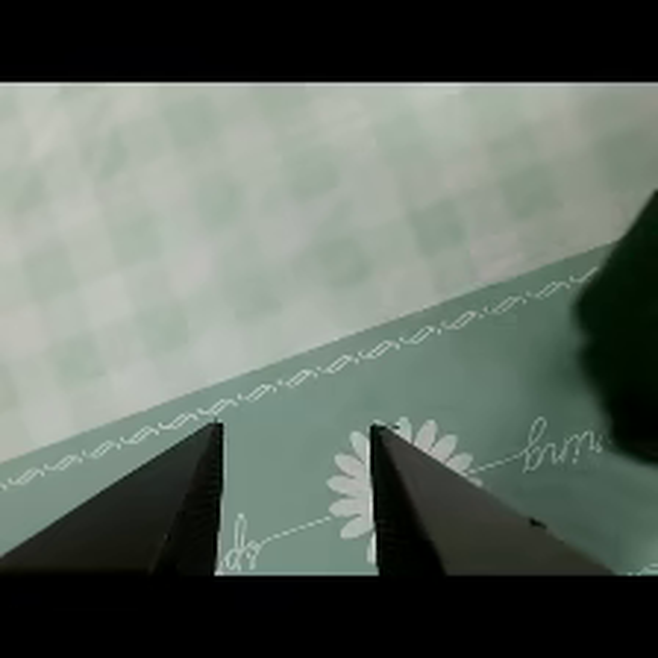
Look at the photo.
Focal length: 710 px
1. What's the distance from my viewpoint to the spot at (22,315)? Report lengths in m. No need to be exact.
Looks like 0.60 metres.
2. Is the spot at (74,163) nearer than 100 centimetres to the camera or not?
Yes
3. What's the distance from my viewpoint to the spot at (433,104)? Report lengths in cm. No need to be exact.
About 56 centimetres from the camera.
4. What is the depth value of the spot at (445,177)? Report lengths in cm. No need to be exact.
56 centimetres, roughly.
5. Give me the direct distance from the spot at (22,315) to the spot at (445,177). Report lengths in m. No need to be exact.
Just about 0.37 metres.
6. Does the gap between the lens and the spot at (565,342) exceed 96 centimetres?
No
